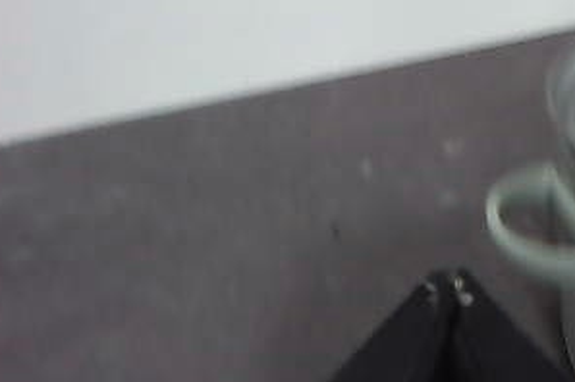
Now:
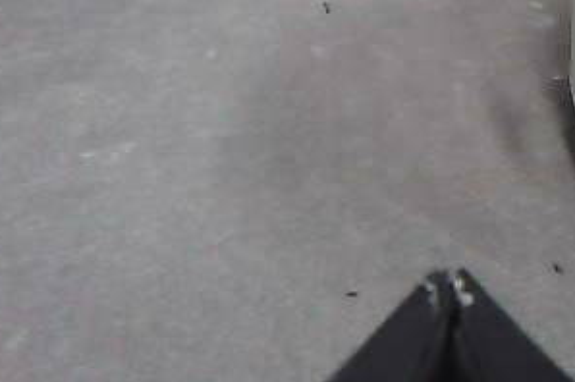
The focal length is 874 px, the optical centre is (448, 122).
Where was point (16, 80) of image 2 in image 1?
[55, 331]
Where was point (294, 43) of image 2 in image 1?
[308, 275]
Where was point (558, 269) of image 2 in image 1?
out of view
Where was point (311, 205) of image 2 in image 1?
out of view
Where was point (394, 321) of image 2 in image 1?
on the gripper
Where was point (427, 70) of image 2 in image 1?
hidden
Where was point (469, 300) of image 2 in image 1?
on the gripper
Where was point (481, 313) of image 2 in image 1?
on the gripper
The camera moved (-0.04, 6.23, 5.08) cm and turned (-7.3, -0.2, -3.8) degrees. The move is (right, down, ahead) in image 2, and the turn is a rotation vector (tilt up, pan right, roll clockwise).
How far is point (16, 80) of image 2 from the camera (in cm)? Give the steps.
Same point in image 1: (55, 331)
Lens distortion: small
With the camera's turn undone = (55, 331) rotated by (7.3, 0.2, 3.8) degrees = (57, 190)
Parallax in y = 190 - 80 = 110 px
Pixels from centre = 190 - 122 = 68 px
Depth = (focal length · move down - pixels from centre · move ahead) / parallax = (874 · 6.23 - 68 · 5.08) / 110 = (5445.02 - 345.44) / 110 = 5099.58 / 110 = 46.4 cm
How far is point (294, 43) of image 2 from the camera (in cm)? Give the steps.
Same point in image 1: (308, 275)
Lens distortion: small
With the camera's turn undone = (308, 275) rotated by (7.3, 0.2, 3.8) degrees = (307, 153)
Parallax in y = 153 - 43 = 110 px
Pixels from centre = 153 - 122 = 31 px
Depth = (focal length · move down - pixels from centre · move ahead) / parallax = (874 · 6.23 - 31 · 5.08) / 110 = (5445.02 - 157.48) / 110 = 5287.54 / 110 = 48.1 cm
